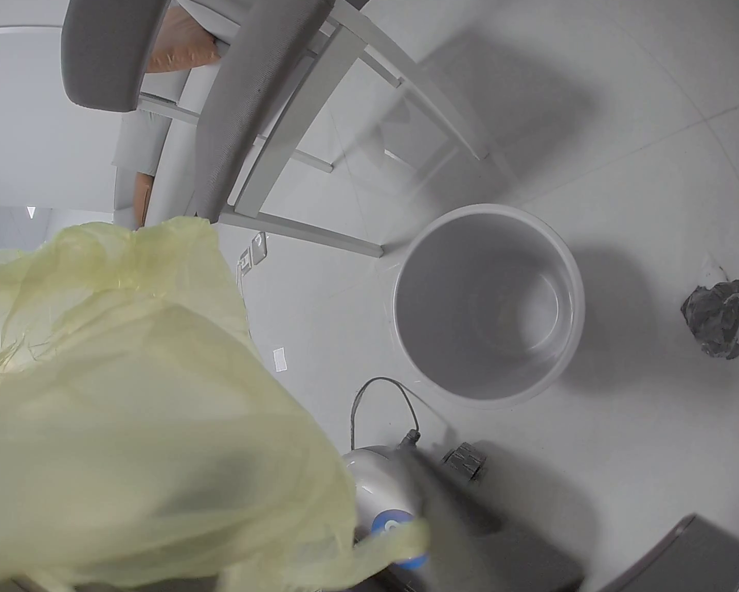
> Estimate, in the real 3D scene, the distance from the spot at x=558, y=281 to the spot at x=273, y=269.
Taking depth into account, the spot at x=558, y=281 and the spot at x=273, y=269 are 94.1 cm apart.
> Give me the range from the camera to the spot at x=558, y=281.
The depth of the spot at x=558, y=281 is 41.9 cm.
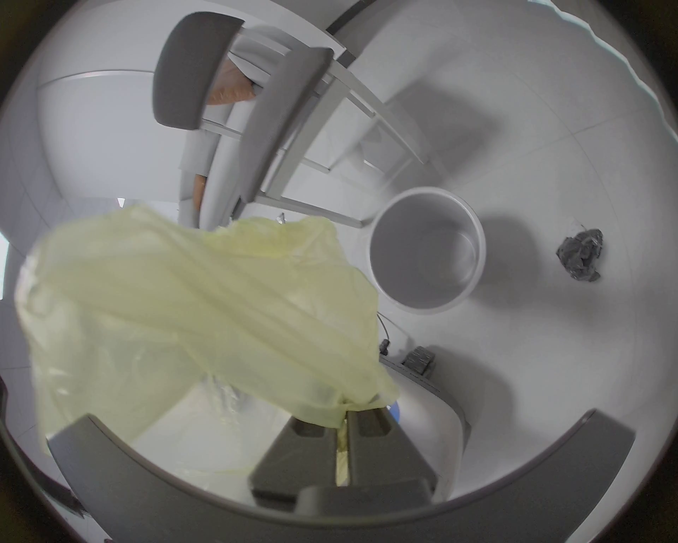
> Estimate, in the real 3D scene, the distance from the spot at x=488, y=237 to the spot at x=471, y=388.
Taking depth into account, the spot at x=488, y=237 and the spot at x=471, y=388 are 42.6 cm apart.
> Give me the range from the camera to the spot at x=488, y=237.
The depth of the spot at x=488, y=237 is 39.1 cm.
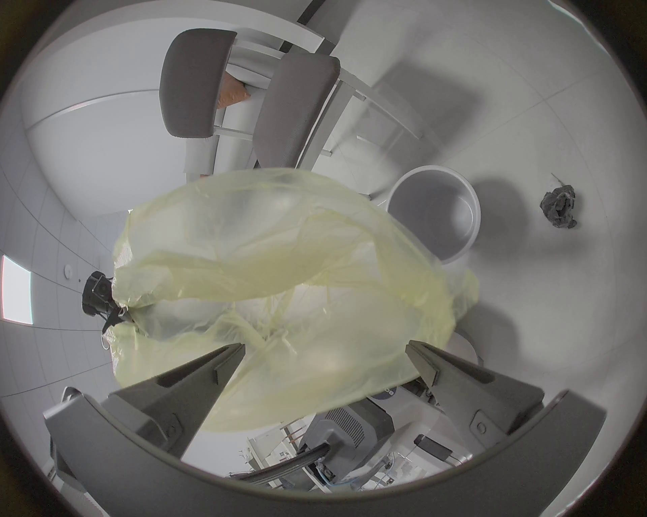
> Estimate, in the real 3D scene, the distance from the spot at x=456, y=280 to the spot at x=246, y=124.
Taking depth into account, the spot at x=456, y=280 and the spot at x=246, y=124 are 149.1 cm apart.
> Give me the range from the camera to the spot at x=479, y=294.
The depth of the spot at x=479, y=294 is 44.4 cm.
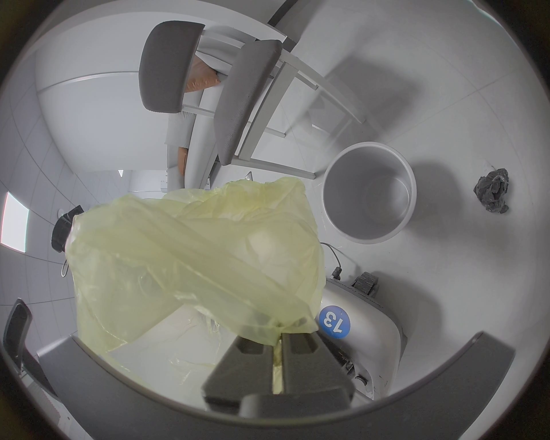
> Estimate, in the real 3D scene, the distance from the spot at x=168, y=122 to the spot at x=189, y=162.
Taking depth into account, the spot at x=168, y=122 and the spot at x=189, y=162 are 60.9 cm apart.
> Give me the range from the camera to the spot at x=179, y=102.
The depth of the spot at x=179, y=102 is 45.6 cm.
